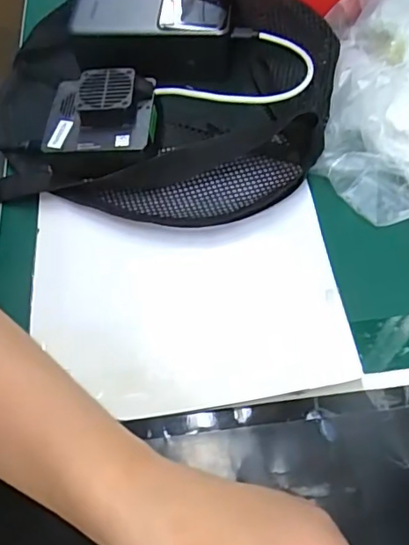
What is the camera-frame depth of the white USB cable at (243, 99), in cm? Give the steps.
Edge pixels: (156, 88), (291, 99)
True size across the line of sight ≈ 10.0 cm
Apparent size = sqrt((291 - 156)^2 + (99 - 88)^2) = 135 px
Focal length ≈ 530 px
Depth = focal length * true size / apparent size = 530 * 10.0 / 135 = 39.3 cm
